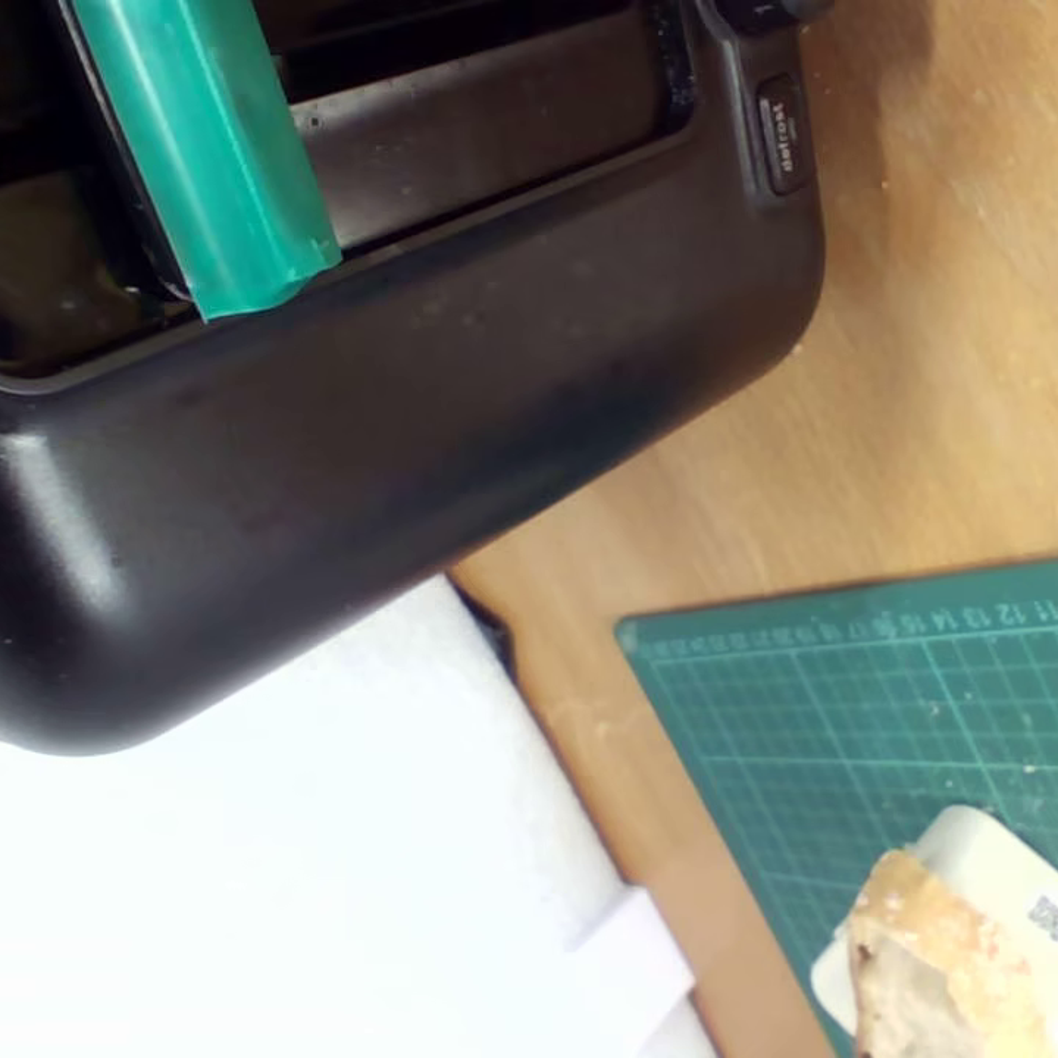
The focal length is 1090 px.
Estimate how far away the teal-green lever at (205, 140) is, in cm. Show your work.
Real span ≈ 2.5 cm
Edges: (137, 167), (288, 108)
Apparent span = √((288 − 137)² + (167 − 108)²) = 162 px
Depth = focal length × real span / apparent span = 1090 × 2.5 / 162 = 16.8 cm
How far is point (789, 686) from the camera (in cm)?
48.7
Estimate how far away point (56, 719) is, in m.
0.203
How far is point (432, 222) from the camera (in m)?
0.225
